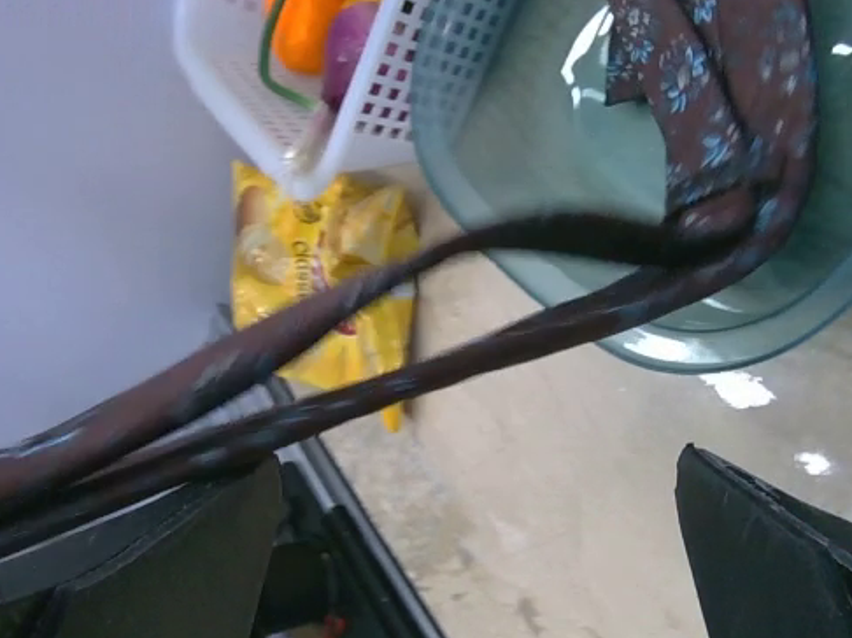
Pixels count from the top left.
Operator: teleop check: sideways distance from claw to the fabric at (710,37), in cm? Digits only. Positive means right.
Robot: +9.2
Operator: What's the along-axis gap between the gripper tips and the fabric at (710,37), in cm? Digits only.
Robot: 19.5
